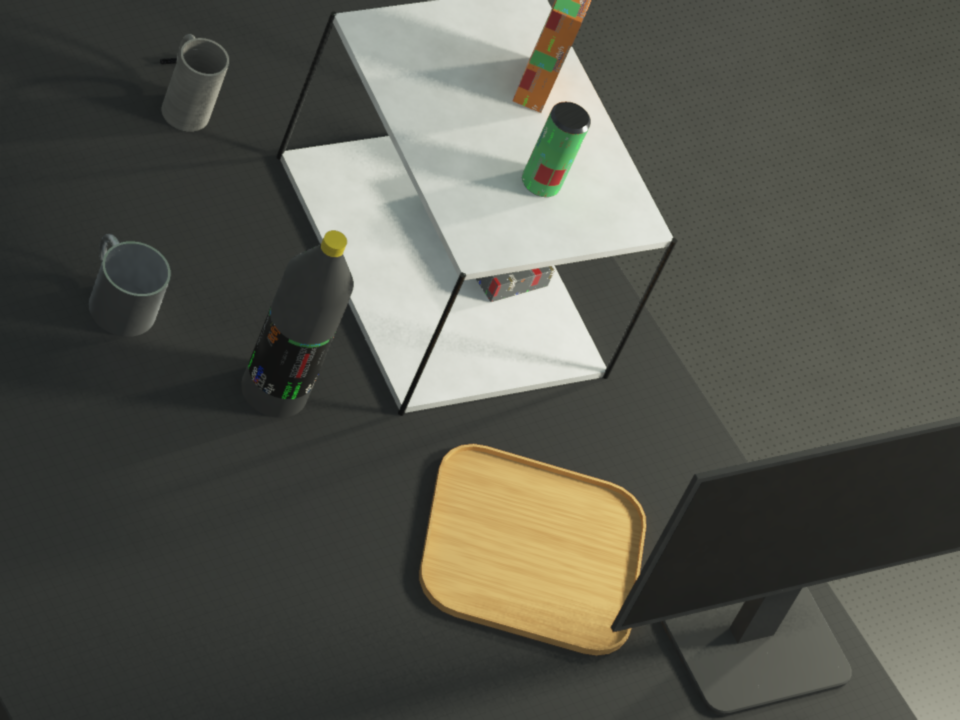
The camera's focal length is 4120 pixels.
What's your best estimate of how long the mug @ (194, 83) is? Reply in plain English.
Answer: The maximum extent of the mug @ (194, 83) is roughly 0.13 meters.
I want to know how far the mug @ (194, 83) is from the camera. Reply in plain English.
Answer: The range from the camera to the mug @ (194, 83) is 5.45 meters.
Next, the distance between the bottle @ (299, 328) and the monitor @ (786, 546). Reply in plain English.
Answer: Straight-line distance, the bottle @ (299, 328) to the monitor @ (786, 546): 0.66 meters.
